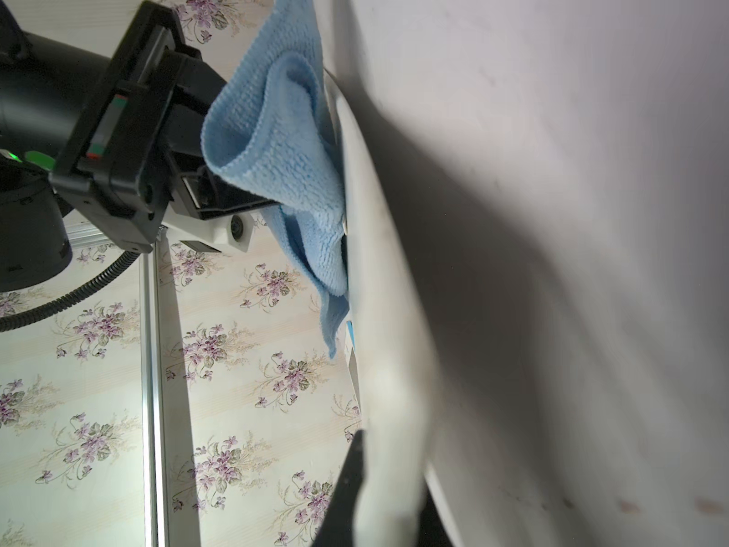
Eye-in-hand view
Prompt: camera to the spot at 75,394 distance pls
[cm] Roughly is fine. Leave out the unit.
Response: 67

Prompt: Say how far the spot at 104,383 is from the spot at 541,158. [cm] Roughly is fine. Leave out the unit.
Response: 89

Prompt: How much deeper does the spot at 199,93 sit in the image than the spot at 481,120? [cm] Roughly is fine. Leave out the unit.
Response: 8

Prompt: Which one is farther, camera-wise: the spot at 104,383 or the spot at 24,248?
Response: spot at 104,383

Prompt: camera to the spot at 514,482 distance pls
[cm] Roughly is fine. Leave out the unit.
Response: 9

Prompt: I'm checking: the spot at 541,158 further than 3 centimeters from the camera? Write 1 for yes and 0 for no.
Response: 1

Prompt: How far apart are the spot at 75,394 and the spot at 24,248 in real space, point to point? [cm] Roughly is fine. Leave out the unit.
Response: 68

